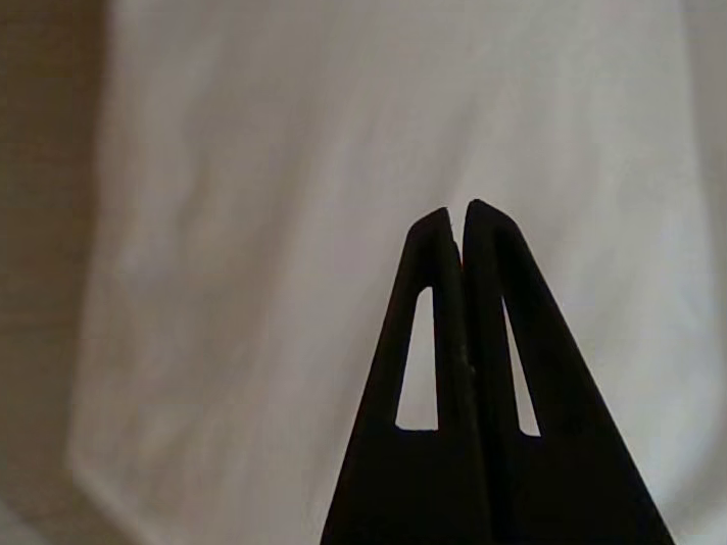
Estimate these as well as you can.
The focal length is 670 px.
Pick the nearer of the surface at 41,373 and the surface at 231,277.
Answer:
the surface at 231,277
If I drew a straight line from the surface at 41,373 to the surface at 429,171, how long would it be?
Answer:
61.6 centimetres
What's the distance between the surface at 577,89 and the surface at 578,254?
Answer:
5.7 centimetres
